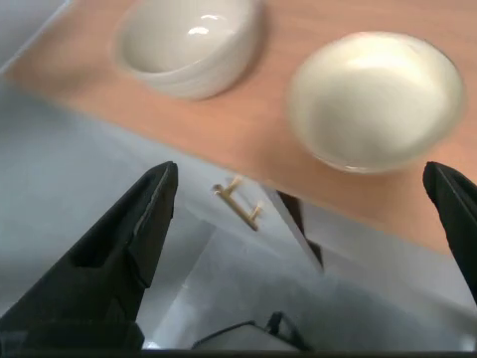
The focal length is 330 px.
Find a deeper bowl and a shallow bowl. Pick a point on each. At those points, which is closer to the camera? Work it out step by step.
Deeper bowl: pixel (190, 40), depth ~ 36.6 cm
Shallow bowl: pixel (375, 99), depth ~ 30.7 cm
Comparison: 30.7 < 36.6
Closer to the camera: shallow bowl
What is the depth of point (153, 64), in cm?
34.8
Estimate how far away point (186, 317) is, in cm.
105.4
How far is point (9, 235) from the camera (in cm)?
55.3
